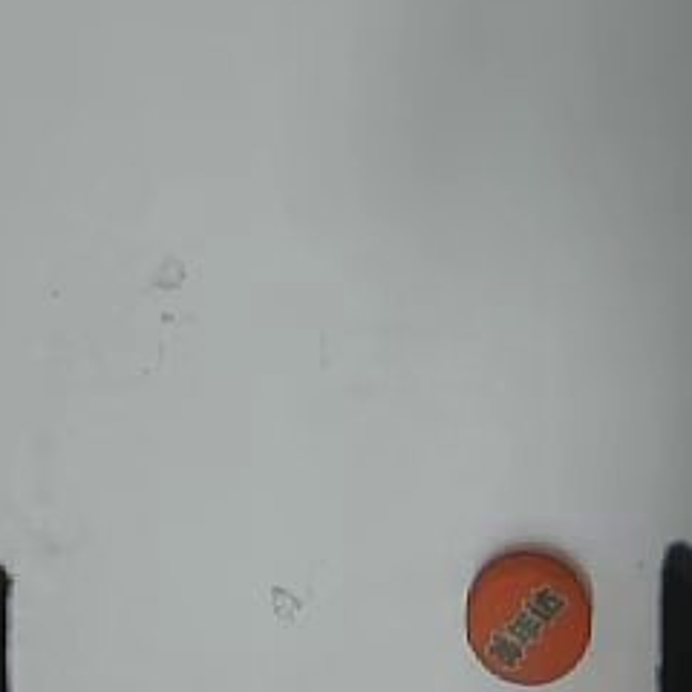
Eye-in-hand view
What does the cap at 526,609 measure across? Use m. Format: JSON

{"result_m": 0.030}

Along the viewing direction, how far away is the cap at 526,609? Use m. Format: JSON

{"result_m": 0.330}

